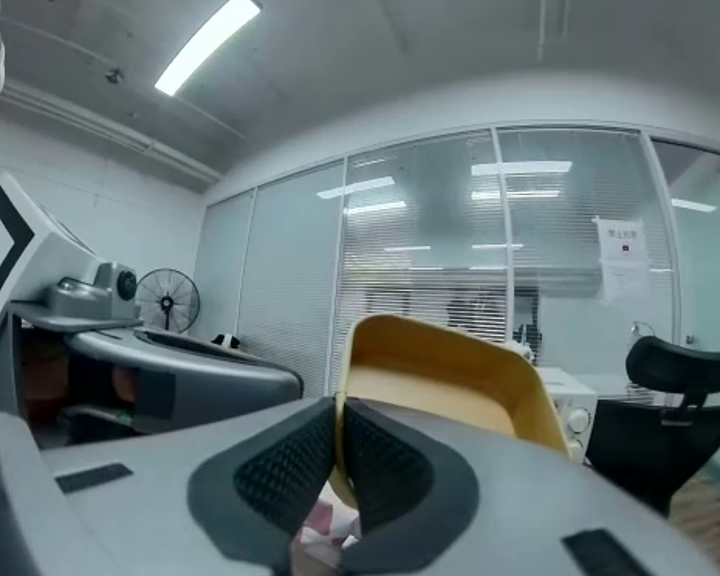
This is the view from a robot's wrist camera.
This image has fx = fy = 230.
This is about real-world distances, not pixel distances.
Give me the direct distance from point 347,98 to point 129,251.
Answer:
I'd say 2.84 meters.
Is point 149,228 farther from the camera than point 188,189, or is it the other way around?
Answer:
point 188,189
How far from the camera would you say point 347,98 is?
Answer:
About 1.81 meters from the camera.
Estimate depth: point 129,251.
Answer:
Approximately 1.93 meters.
